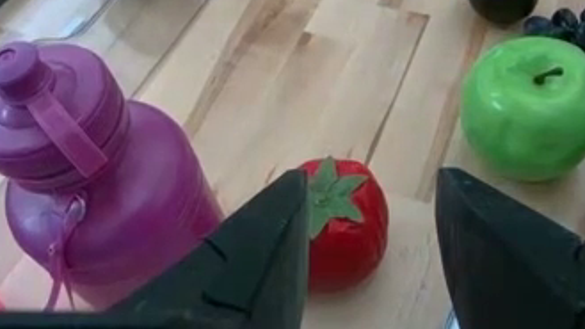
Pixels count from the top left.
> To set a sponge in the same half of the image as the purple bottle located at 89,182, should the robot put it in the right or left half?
left
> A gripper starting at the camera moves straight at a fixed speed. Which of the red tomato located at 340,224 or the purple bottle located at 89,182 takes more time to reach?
the red tomato
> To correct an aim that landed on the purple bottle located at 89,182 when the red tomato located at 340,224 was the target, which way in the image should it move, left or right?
right
